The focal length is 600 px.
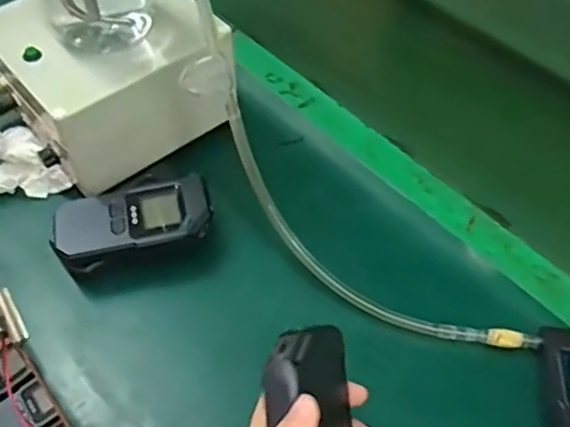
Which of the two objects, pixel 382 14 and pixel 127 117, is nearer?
pixel 127 117

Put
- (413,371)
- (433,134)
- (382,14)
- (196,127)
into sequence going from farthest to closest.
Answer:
(382,14), (433,134), (196,127), (413,371)

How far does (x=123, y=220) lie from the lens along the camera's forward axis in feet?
1.475

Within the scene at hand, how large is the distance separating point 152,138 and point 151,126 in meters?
0.013

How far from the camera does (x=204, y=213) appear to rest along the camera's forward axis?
1.479 ft

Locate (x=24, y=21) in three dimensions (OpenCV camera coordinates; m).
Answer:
(-0.209, -0.155, 0.474)

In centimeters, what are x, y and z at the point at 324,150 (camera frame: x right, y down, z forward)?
(3.4, -5.5, 52.9)

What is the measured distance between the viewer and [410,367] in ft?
1.378

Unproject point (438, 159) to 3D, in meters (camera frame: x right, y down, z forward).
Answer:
(0.181, -0.064, 0.720)

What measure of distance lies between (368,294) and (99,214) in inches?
8.15

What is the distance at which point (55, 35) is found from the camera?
470 mm

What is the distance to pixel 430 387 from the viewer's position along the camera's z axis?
1.370ft

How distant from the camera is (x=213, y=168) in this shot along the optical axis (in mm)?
481

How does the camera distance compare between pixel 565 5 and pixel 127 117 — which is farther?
pixel 565 5

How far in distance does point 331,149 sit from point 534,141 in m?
0.256

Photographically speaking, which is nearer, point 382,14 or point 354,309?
point 354,309

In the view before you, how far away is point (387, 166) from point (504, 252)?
11.9 centimetres

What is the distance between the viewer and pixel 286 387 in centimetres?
29.2

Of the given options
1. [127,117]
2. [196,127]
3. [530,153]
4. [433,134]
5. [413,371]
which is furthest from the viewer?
[433,134]

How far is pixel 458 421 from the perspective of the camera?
1.342ft

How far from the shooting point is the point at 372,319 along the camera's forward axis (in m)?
0.426

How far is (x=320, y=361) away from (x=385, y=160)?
24.3 centimetres
